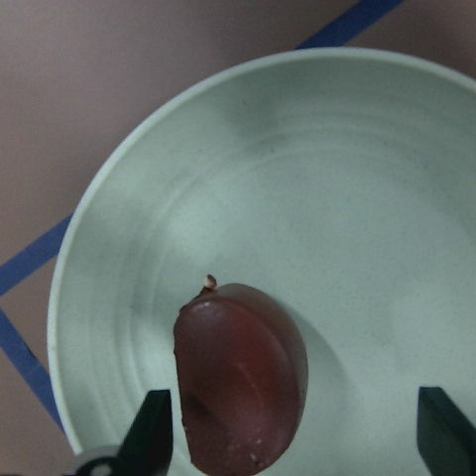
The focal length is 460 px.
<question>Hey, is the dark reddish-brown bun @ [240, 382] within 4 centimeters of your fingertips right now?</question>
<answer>Yes.</answer>
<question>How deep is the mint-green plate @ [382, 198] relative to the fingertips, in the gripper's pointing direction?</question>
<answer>2 centimeters.</answer>
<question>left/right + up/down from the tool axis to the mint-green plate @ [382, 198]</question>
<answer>4 centimeters right; 7 centimeters up.</answer>
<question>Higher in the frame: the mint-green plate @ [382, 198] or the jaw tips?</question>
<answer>The mint-green plate @ [382, 198].</answer>
